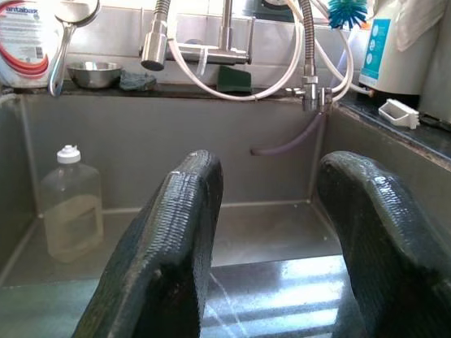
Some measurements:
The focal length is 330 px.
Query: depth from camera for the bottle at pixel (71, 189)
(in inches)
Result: 18.0in
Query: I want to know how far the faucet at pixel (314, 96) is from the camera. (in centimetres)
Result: 48.2cm
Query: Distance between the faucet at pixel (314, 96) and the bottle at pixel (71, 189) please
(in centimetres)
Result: 37.4cm
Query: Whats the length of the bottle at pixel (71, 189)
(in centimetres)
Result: 17.0cm
